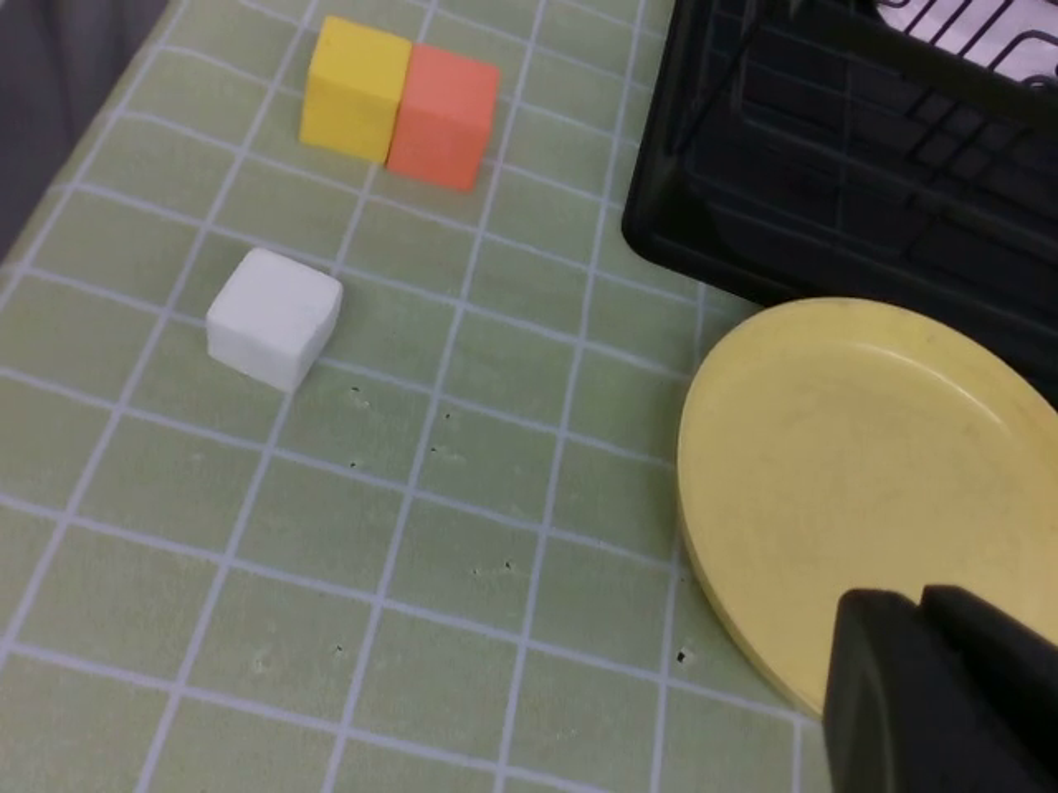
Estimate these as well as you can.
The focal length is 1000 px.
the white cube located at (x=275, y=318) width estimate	0.039 metres
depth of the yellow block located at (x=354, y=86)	0.387 metres
